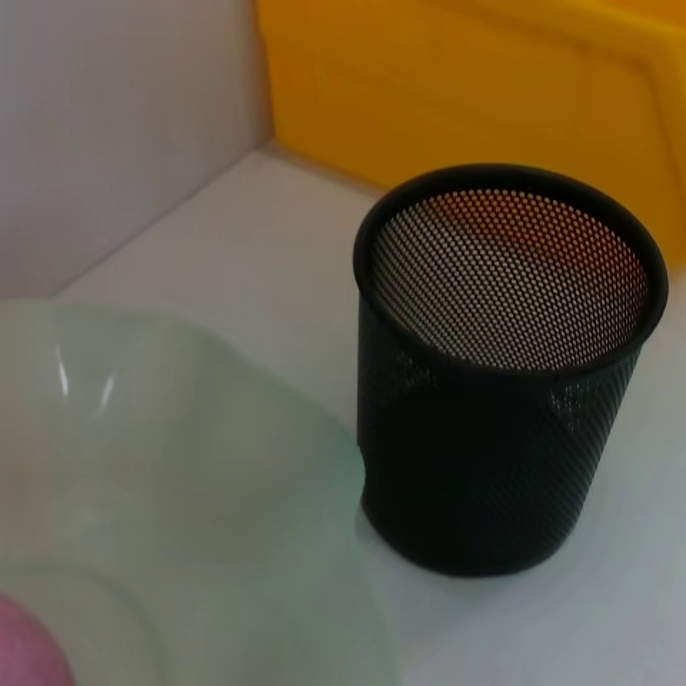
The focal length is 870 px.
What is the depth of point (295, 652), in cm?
24.5
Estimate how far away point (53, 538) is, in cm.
27.1
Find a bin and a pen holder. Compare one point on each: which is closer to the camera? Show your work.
Bin: at (536, 86), depth ~ 32.1 cm
Pen holder: at (506, 373), depth ~ 20.2 cm
Compare the depths: 20.2 < 32.1
Closer to the camera: pen holder
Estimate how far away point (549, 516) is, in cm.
26.5
